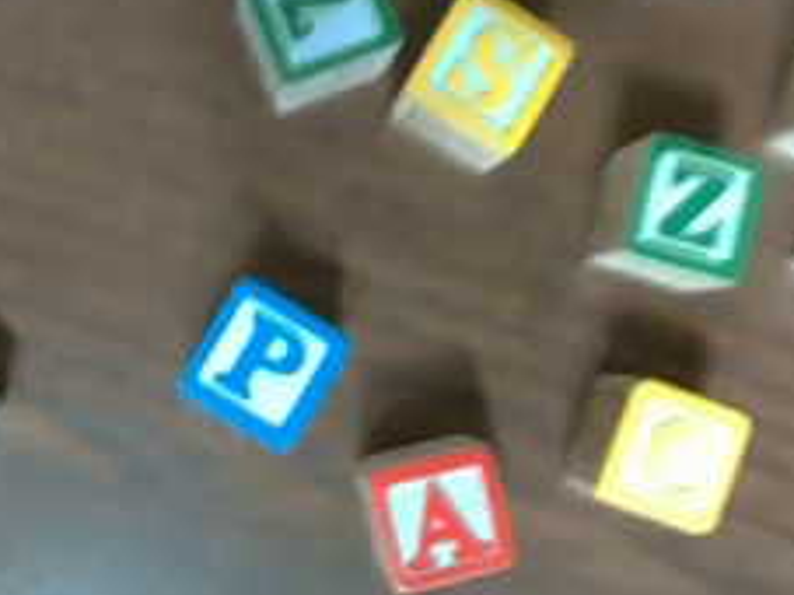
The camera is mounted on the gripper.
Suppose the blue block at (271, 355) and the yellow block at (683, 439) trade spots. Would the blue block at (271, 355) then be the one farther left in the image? No.
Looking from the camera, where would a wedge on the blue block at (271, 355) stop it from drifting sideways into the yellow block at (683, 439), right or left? Right.
